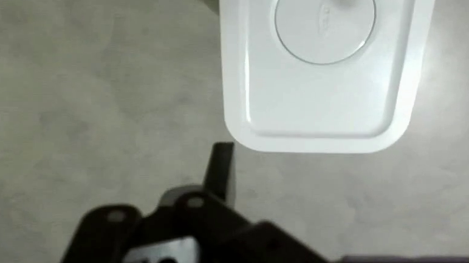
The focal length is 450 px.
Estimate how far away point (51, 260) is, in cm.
52.7
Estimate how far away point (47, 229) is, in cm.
50.6
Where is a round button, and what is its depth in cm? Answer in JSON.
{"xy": [325, 7], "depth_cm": 22.2}
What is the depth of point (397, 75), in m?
0.239
